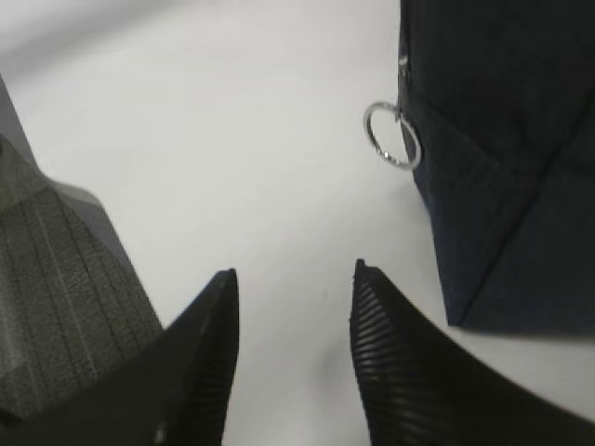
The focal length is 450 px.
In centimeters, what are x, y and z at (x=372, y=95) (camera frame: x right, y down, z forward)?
(4.8, -7.3, 30.0)

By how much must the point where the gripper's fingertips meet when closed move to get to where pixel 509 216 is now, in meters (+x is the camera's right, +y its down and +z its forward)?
(0.064, -0.022, 0.017)

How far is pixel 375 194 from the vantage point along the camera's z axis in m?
0.244

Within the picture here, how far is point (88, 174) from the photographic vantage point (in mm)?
303

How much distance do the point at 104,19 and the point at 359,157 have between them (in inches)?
12.72

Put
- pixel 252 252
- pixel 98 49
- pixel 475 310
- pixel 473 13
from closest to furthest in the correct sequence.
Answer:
pixel 473 13 → pixel 475 310 → pixel 252 252 → pixel 98 49

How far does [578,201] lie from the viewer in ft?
0.392

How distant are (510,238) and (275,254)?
119mm

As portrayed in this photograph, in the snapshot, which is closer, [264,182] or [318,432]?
[318,432]

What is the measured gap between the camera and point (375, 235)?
22.7cm

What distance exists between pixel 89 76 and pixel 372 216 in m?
0.283

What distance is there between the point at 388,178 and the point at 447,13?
147 mm

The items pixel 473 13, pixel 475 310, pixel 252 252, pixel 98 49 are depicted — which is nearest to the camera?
pixel 473 13

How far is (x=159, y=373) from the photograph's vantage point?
0.073 meters

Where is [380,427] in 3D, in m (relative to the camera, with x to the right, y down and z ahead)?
(0.017, 0.046, 0.095)

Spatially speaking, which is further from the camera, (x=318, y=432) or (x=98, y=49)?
(x=98, y=49)

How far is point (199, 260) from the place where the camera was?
23.9 cm

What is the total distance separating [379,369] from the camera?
9.3 centimetres

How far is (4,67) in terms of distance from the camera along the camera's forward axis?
0.427 meters

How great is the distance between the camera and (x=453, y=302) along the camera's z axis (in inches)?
6.96

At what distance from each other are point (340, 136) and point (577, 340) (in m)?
0.163

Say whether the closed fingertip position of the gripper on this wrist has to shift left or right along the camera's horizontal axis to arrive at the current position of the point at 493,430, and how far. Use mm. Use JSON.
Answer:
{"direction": "right", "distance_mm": 25}

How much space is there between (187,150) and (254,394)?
0.172m

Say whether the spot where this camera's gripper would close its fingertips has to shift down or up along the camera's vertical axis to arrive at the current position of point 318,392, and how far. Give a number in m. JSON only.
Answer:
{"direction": "down", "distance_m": 0.049}

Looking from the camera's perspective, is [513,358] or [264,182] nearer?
[513,358]

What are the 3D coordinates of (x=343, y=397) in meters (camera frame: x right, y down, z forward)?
(0.017, 0.075, 0.179)

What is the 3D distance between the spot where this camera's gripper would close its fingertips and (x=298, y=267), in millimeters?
103
